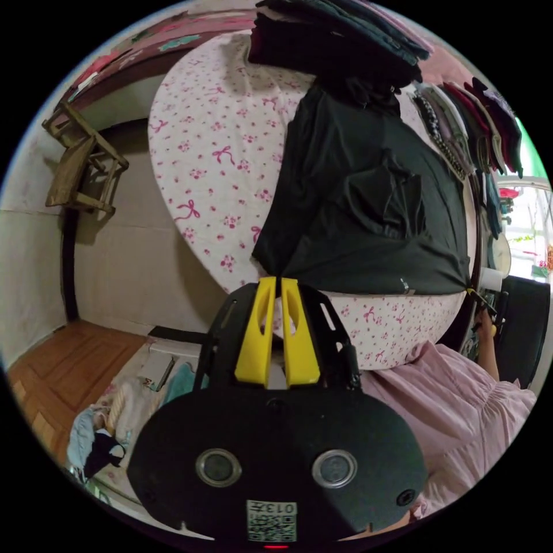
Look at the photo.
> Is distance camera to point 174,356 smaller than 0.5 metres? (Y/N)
N
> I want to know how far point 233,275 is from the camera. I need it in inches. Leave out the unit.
8.2
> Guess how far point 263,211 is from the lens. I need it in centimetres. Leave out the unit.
20.6
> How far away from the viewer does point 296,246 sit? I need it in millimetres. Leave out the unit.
217
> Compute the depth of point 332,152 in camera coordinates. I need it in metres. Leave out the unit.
0.208
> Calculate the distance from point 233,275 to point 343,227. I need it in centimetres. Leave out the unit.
17.2
